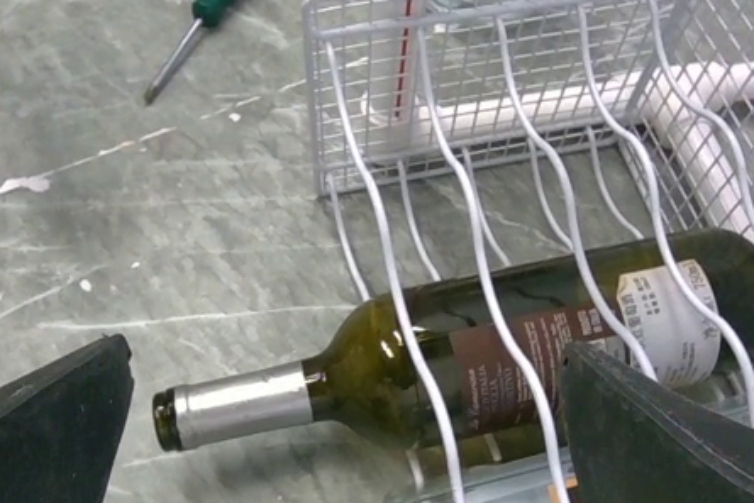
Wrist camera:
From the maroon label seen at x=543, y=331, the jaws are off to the left as seen in the photo.
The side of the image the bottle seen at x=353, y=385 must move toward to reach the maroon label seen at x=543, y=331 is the right.
